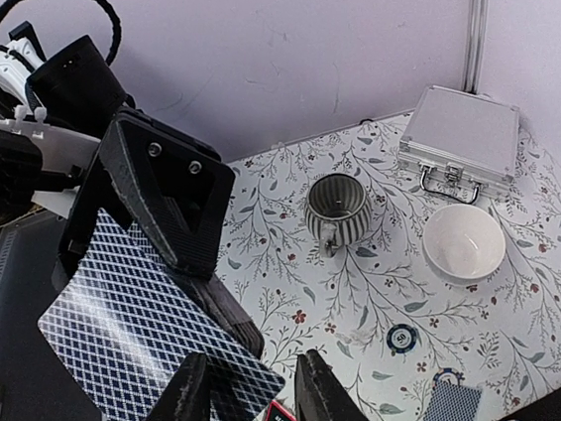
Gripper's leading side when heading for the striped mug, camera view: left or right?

Right.

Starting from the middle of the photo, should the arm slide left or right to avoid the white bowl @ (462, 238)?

Left.

